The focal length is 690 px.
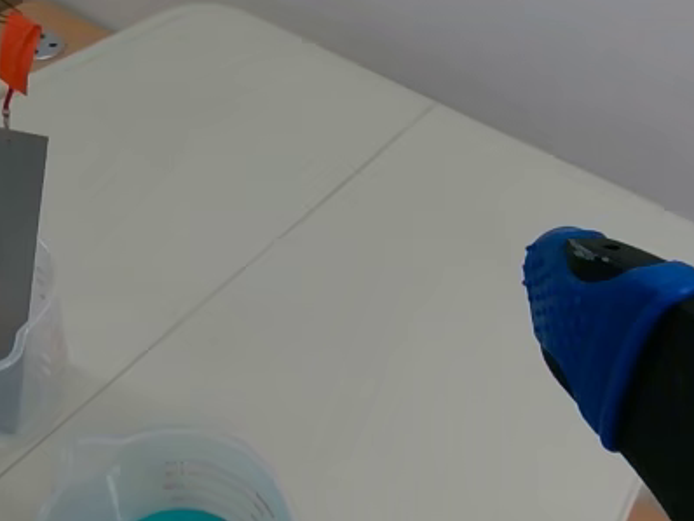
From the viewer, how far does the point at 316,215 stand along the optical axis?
1.583ft

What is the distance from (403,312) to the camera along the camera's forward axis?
0.44m

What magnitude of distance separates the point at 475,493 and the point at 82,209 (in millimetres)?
307

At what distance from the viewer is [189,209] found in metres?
0.47

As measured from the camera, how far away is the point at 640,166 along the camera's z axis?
67.5 centimetres

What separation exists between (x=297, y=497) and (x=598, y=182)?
0.35 metres

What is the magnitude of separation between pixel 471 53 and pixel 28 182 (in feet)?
1.67

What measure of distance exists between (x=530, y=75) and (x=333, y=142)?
0.26 metres

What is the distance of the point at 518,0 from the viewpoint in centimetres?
64.1

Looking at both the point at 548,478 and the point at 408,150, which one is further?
the point at 408,150

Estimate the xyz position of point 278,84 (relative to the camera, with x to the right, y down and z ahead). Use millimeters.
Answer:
(-60, -152, 580)

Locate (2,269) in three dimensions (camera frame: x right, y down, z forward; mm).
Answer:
(-164, 4, 316)

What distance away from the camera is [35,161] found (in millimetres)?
308

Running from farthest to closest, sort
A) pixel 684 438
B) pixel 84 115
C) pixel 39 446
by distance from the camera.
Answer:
1. pixel 84 115
2. pixel 39 446
3. pixel 684 438

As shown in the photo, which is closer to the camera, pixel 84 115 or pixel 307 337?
pixel 307 337

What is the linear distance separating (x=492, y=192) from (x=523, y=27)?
224 millimetres

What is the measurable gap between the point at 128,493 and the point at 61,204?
0.24 m

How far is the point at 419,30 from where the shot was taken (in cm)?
71.6

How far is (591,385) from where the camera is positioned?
0.329ft

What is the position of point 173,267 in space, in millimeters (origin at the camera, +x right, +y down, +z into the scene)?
(-112, 4, 434)

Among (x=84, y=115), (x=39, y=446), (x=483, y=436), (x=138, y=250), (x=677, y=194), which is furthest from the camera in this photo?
(x=677, y=194)

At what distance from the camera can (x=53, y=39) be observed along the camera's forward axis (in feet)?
3.15

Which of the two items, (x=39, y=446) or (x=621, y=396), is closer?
(x=621, y=396)
